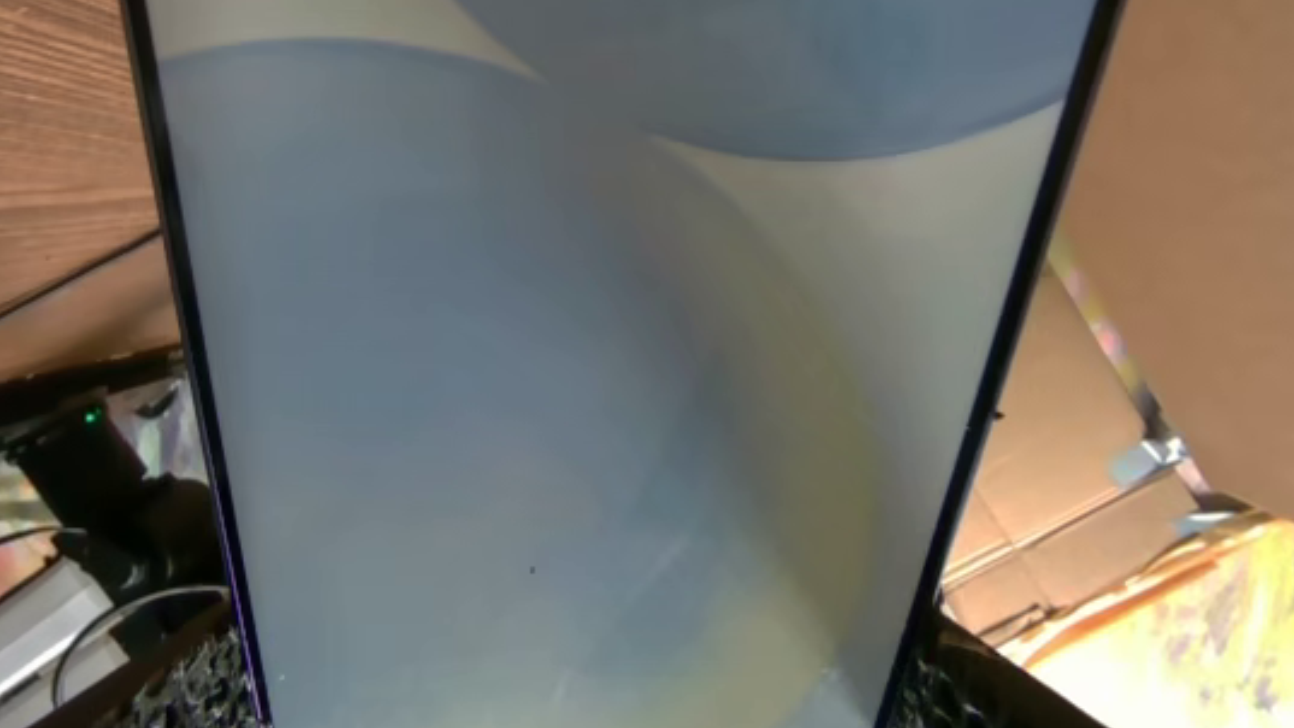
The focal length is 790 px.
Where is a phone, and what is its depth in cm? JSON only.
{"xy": [613, 184], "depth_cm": 6.5}
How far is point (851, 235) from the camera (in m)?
0.066
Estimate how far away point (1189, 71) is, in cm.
54.0
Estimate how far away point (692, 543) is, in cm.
7.9
